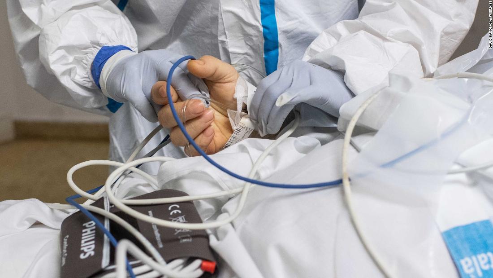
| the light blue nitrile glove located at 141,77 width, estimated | 8.8 cm |
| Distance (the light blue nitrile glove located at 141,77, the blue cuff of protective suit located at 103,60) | 10.5 cm |
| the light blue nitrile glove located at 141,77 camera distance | 85.6 cm |
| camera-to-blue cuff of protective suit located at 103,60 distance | 92.2 cm |
